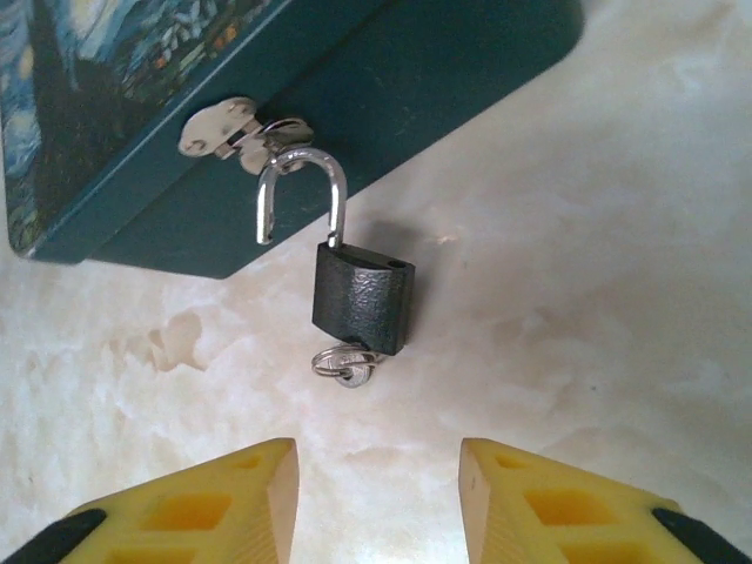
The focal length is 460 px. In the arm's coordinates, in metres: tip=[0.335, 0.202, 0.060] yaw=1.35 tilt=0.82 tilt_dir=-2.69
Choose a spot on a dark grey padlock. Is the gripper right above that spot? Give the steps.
Dark grey padlock: pixel (362, 300)
Going straight down, the gripper lands at: (473, 430)
Offset right in the image ≈ -0.025 m
Offset up in the image ≈ 0.037 m
Image right, in the arm's axes = (cos(yaw), sin(yaw)) = (cos(1.35), sin(1.35)) = (0.219, 0.976)
Image up, in the arm's axes = (-sin(yaw), cos(yaw)) = (-0.976, 0.219)
Move = offset right × image right + offset up × image up = -0.025 × (0.219, 0.976) + 0.037 × (-0.976, 0.219) = (-0.042, -0.016) m
Target = tip + move = (0.335, 0.202) + (-0.042, -0.016) = (0.293, 0.186) m
Distance to move = √((-0.042)² + (-0.016)²) = 0.045 m
Lined up (within 0.02 m)? 0.045 ≥ 0.02, so no
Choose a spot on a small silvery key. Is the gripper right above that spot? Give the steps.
Small silvery key: pixel (348, 364)
Going straight down, the gripper lands at: (473, 430)
Offset right in the image ≈ -0.036 m
Offset up in the image ≈ 0.019 m
Image right, in the arm's axes = (cos(yaw), sin(yaw)) = (cos(1.35), sin(1.35)) = (0.219, 0.976)
Image up, in the arm's axes = (-sin(yaw), cos(yaw)) = (-0.976, 0.219)
Move = offset right × image right + offset up × image up = -0.036 × (0.219, 0.976) + 0.019 × (-0.976, 0.219) = (-0.026, -0.031) m
Target = tip + move = (0.335, 0.202) + (-0.026, -0.031) = (0.309, 0.171) m
Distance to move = √((-0.026)² + (-0.031)²) = 0.040 m
Lined up (within 0.02 m)? 0.040 ≥ 0.02, so no
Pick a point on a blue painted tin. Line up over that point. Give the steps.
Blue painted tin: pixel (388, 82)
Going straight down, the gripper lands at: (473, 430)
Offset right in the image ≈ -0.003 m
Offset up in the image ≈ 0.091 m
Image right, in the arm's axes = (cos(yaw), sin(yaw)) = (cos(1.35), sin(1.35)) = (0.219, 0.976)
Image up, in the arm's axes = (-sin(yaw), cos(yaw)) = (-0.976, 0.219)
Move = offset right × image right + offset up × image up = -0.003 × (0.219, 0.976) + 0.091 × (-0.976, 0.219) = (-0.089, 0.017) m
Target = tip + move = (0.335, 0.202) + (-0.089, 0.017) = (0.246, 0.219) m
Distance to move = √((-0.089)² + 0.017²) = 0.091 m
Already lined up (within 0.02 m)? 0.091 ≥ 0.02, so no
